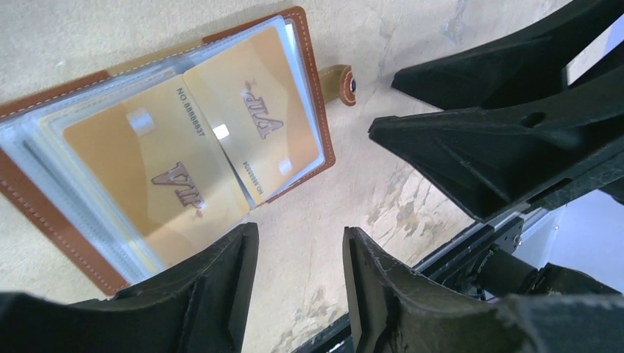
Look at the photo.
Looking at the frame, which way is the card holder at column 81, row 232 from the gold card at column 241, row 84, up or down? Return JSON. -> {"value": "down"}
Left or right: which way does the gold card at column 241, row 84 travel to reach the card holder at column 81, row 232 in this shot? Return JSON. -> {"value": "left"}
